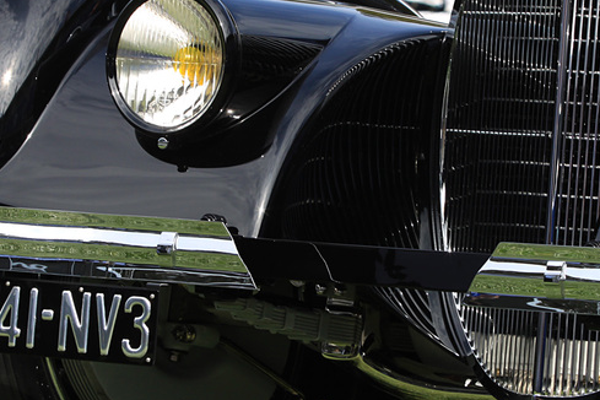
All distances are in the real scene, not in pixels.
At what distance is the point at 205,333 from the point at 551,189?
83 cm

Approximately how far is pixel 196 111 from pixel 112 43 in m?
0.21

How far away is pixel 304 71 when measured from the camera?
226 inches

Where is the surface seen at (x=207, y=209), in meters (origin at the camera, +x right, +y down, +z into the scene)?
(-0.16, 0.02, 5.41)

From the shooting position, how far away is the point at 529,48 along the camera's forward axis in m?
5.74

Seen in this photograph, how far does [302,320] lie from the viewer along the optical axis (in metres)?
5.64

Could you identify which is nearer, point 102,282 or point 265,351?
point 102,282

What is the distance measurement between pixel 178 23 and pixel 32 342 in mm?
635

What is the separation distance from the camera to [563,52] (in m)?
5.58

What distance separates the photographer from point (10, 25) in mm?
5920

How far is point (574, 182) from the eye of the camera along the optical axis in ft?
18.2

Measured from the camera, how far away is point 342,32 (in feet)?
19.5

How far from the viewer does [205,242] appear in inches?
203

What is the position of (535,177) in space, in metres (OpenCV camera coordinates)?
(0.44, -0.04, 5.63)

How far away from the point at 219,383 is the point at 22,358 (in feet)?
1.74

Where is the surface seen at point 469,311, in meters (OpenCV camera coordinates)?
(0.32, 0.21, 5.77)

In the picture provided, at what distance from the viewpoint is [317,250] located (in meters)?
5.29

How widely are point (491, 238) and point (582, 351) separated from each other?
441mm

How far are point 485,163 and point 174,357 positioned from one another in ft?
2.48
